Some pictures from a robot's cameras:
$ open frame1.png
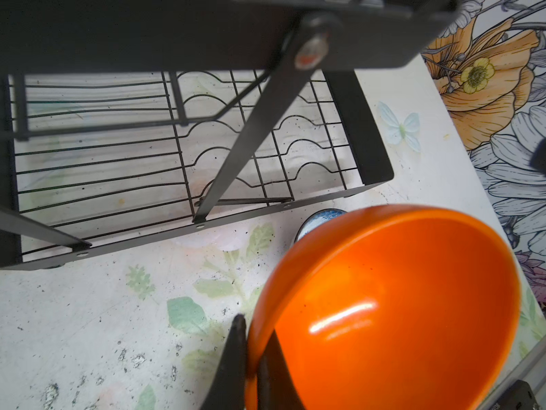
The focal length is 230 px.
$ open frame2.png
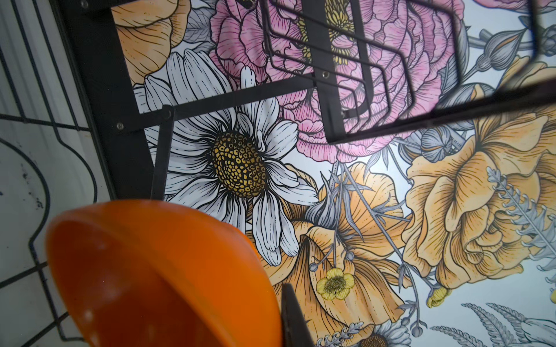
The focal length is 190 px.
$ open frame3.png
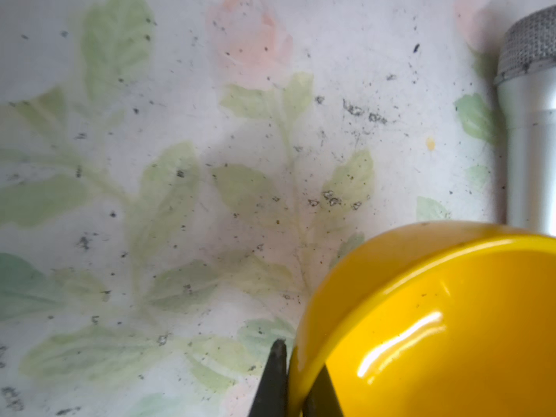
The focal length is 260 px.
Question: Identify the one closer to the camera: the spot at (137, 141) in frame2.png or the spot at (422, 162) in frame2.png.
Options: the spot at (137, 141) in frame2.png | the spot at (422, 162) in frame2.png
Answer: the spot at (137, 141) in frame2.png

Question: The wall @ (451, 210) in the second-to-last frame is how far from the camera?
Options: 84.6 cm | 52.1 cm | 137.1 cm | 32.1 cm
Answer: 32.1 cm

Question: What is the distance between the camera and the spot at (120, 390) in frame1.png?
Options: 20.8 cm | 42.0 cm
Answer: 20.8 cm

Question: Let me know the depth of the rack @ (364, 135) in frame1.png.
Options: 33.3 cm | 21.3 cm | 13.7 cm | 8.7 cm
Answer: 33.3 cm

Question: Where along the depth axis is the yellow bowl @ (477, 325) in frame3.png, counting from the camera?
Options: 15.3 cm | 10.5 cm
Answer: 10.5 cm

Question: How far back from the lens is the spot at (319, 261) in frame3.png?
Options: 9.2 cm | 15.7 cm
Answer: 15.7 cm

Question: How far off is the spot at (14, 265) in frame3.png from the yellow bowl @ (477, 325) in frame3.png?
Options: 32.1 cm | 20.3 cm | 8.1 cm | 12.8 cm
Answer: 20.3 cm

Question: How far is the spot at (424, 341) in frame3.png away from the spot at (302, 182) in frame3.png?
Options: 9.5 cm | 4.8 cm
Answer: 9.5 cm

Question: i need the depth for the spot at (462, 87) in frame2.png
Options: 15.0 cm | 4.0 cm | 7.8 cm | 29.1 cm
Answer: 29.1 cm

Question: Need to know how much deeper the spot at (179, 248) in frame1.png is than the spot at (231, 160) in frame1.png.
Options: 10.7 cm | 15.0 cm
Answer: 15.0 cm

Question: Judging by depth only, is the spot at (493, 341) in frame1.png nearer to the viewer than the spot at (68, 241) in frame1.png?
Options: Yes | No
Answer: Yes

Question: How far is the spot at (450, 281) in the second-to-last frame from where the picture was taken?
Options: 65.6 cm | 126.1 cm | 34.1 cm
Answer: 34.1 cm

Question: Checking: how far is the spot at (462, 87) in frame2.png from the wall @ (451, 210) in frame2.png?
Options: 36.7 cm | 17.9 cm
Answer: 17.9 cm

